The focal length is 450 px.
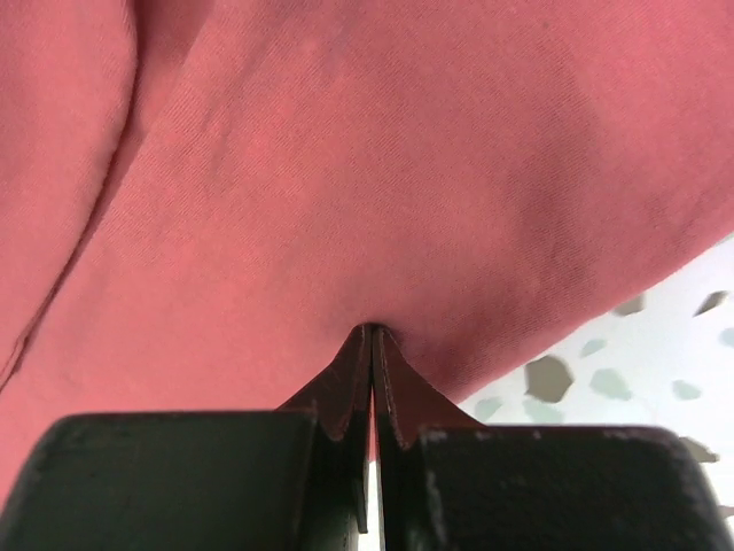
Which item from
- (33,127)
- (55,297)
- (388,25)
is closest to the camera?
(388,25)

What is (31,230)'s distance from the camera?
0.139 metres

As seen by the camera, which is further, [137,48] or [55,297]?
[55,297]

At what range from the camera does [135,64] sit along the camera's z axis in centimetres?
11.3

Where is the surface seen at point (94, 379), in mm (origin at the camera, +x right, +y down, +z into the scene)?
(-107, 37, 169)

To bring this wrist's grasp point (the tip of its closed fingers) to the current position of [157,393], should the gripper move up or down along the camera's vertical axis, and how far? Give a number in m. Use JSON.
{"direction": "down", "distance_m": 0.024}

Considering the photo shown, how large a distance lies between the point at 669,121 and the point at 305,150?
87mm

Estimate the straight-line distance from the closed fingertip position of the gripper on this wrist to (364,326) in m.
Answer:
0.011

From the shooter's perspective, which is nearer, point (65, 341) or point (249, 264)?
point (249, 264)

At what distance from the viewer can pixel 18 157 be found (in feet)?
0.423

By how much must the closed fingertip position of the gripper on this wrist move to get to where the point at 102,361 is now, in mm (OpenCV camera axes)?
(-99, 11, 15)

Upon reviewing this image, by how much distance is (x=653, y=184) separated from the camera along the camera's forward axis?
0.355 ft

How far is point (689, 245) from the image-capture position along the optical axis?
11.2 centimetres

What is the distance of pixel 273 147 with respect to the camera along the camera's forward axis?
119 millimetres

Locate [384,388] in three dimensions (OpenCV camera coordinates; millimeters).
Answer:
(2, 22, 93)

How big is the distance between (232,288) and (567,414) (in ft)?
0.403

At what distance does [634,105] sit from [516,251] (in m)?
0.043

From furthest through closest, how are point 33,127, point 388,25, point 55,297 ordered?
point 55,297, point 33,127, point 388,25

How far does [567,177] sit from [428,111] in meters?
0.038

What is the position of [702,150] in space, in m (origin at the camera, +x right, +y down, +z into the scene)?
(0.076, -0.031, 0.103)

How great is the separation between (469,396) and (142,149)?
0.403 feet

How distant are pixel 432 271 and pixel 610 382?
7.5 centimetres

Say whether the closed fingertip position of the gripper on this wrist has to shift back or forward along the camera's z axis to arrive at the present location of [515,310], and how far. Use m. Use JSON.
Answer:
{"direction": "back", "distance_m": 0.022}

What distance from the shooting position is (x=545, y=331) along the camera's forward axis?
0.129 meters

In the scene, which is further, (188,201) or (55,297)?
(55,297)

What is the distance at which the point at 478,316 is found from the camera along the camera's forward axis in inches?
5.14

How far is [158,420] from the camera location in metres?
0.034
